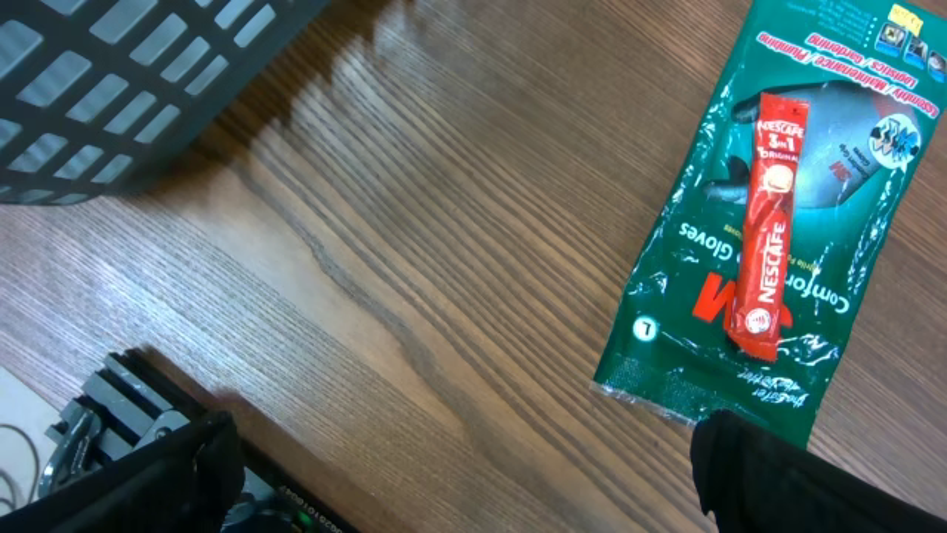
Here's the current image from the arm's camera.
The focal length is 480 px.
[request] Pushing it toward the image centre, which direction does the packet near (839, 54) go: right or left?
[reply] left
[request] Scanning sideways across the image, starting from which edge, left or right, would the packet near (839, 54) turn up sooner?
[reply] right
